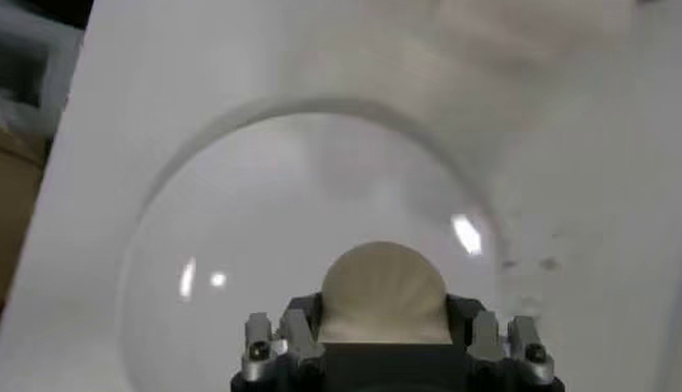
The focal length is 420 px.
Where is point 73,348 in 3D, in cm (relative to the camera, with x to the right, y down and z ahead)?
(-21.7, 12.3, 34.5)

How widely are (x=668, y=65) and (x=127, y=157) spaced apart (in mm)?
508

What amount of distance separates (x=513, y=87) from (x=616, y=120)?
111mm

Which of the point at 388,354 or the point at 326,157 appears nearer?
the point at 388,354

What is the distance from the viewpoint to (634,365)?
0.396 meters

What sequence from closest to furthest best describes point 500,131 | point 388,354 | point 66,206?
1. point 388,354
2. point 66,206
3. point 500,131

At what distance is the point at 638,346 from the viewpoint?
0.396m

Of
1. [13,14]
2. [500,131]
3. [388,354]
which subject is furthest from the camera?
[13,14]

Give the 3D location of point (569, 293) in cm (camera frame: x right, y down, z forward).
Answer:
(22.1, 9.4, 38.7)

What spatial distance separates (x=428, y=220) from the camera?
0.363 meters

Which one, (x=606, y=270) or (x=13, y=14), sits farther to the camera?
(x=13, y=14)

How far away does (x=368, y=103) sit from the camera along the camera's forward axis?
1.207 ft

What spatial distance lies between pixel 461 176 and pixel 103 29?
1.067 feet

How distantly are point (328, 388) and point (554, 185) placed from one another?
0.330 m

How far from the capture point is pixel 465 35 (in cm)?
37.5

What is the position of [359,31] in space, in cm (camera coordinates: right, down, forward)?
(1.7, -14.4, 36.7)

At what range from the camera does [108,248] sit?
348 mm

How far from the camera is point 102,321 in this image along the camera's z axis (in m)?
0.347

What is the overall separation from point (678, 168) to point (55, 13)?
990 mm

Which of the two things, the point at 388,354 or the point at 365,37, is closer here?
the point at 388,354

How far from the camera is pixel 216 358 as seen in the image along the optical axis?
0.352 meters

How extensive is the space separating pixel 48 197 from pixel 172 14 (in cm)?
17.9

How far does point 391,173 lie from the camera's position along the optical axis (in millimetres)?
355
